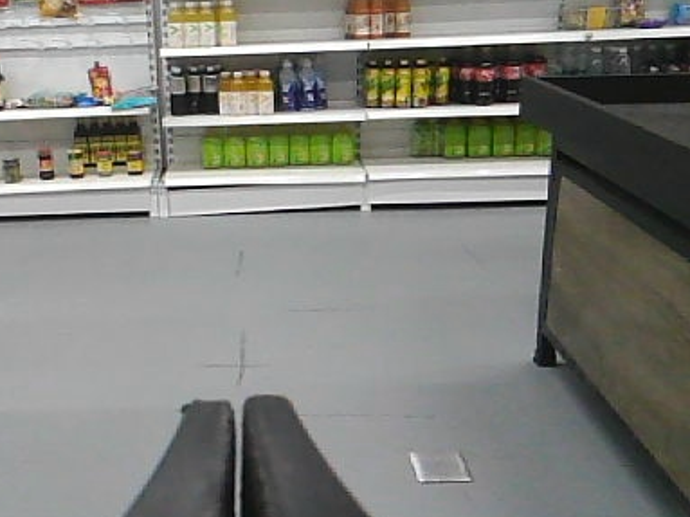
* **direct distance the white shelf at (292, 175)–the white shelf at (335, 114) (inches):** 13.0
